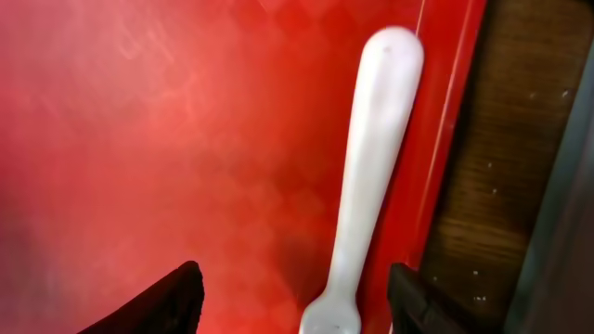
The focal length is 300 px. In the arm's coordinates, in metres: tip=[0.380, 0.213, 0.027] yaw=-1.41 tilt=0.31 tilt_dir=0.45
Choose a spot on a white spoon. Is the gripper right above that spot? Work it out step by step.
White spoon: pixel (388, 75)
Where the gripper would land: (301, 237)
Error right in the image ≈ 0.031 m
Error up in the image ≈ 0.065 m
Image right, in the arm's axes = (cos(yaw), sin(yaw)) = (cos(-1.41), sin(-1.41)) = (0.160, -0.987)
Image up, in the arm's axes = (-sin(yaw), cos(yaw)) = (0.987, 0.160)
Move = error right * image right + error up * image up = 0.031 * (0.160, -0.987) + 0.065 * (0.987, 0.160) = (0.069, -0.020) m
New position = tip + move = (0.380, 0.213) + (0.069, -0.020) = (0.449, 0.193) m
Distance to move = sqrt(0.069^2 + (-0.020)^2) = 0.072 m
Lined up (within 0.02 m)? 0.072 >= 0.02, so no
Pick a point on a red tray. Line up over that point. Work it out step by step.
Red tray: pixel (176, 98)
Where the gripper would land: (301, 237)
Error right in the image ≈ -0.053 m
Error up in the image ≈ 0.058 m
Image right, in the arm's axes = (cos(yaw), sin(yaw)) = (cos(-1.41), sin(-1.41)) = (0.160, -0.987)
Image up, in the arm's axes = (-sin(yaw), cos(yaw)) = (0.987, 0.160)
Move = error right * image right + error up * image up = -0.053 * (0.160, -0.987) + 0.058 * (0.987, 0.160) = (0.049, 0.062) m
New position = tip + move = (0.380, 0.213) + (0.049, 0.062) = (0.429, 0.275) m
Distance to move = sqrt(0.049^2 + 0.062^2) = 0.079 m
Lined up before moving (within 0.02 m)? 0.079 >= 0.02, so no
